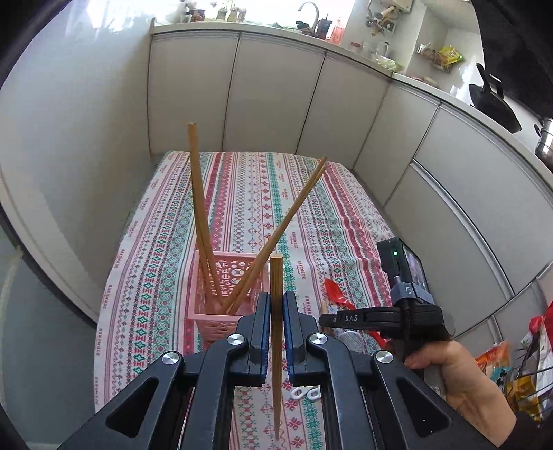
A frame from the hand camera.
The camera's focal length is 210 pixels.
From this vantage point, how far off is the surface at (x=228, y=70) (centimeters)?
69.2
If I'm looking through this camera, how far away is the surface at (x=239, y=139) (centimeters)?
97.9
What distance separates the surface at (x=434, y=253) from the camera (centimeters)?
69.6
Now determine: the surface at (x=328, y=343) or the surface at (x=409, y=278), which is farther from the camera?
surface at (x=409, y=278)
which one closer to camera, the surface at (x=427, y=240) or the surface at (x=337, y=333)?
surface at (x=337, y=333)
